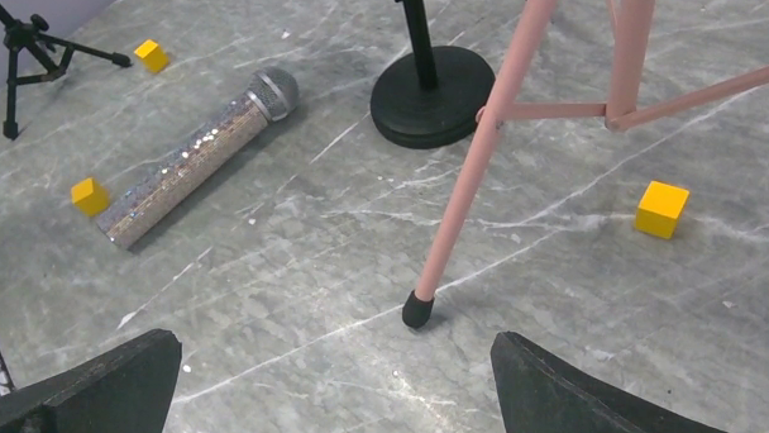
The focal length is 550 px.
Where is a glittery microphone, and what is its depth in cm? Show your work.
Location: (266, 103)
Opposite edges: (110, 239), (291, 76)
Apparent size = √((291 - 110)² + (239 - 76)²) = 244 px
True size ≈ 22.8 cm
Depth = focal length · true size / apparent size = 550 · 22.8 / 244 = 51.4 cm
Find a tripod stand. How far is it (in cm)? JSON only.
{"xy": [24, 33], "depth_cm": 64.7}
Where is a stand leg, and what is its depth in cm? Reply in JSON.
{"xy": [471, 170], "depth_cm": 32.0}
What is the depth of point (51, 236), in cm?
57.1
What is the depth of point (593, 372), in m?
0.350
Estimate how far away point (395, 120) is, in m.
0.488
